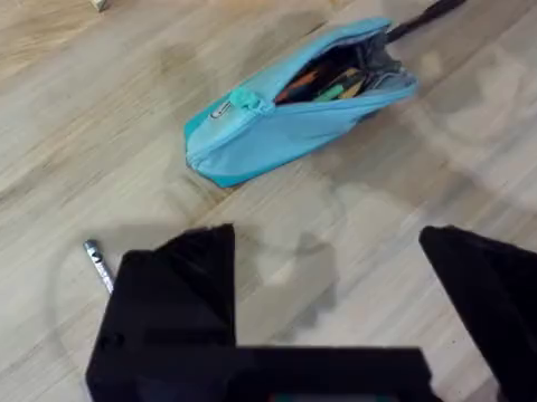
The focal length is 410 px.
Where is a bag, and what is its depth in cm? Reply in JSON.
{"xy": [297, 106], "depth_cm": 34.0}
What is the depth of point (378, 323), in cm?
42.4
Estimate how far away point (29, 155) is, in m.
0.396
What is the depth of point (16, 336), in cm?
37.3
